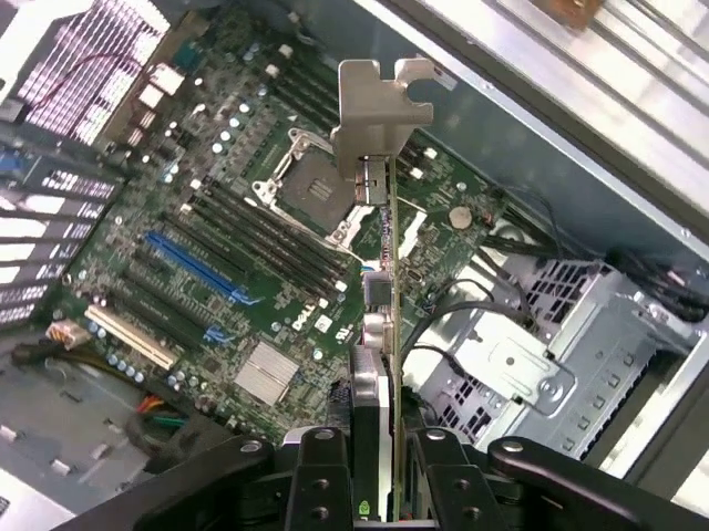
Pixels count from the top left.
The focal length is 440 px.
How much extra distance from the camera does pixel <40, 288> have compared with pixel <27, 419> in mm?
Around 75 millimeters.

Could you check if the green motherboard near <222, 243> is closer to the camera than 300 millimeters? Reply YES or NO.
NO.

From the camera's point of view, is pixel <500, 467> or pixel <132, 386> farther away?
Pixel <132, 386>.

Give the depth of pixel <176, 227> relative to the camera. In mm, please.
Around 371 millimeters.

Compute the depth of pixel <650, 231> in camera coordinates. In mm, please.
Around 259 millimeters.

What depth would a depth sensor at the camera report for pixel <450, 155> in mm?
Around 379 millimeters.

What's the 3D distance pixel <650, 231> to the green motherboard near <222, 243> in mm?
Around 317 millimeters.

